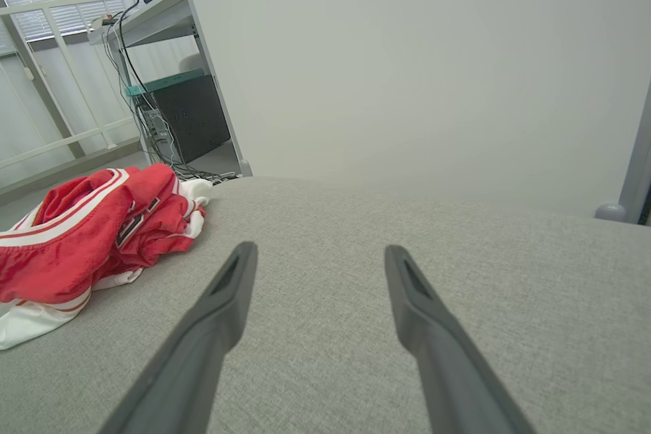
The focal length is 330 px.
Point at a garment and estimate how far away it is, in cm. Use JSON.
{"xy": [87, 239], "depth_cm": 30.3}
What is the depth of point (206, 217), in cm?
44.3
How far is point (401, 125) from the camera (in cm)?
67.0
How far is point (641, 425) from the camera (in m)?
0.141
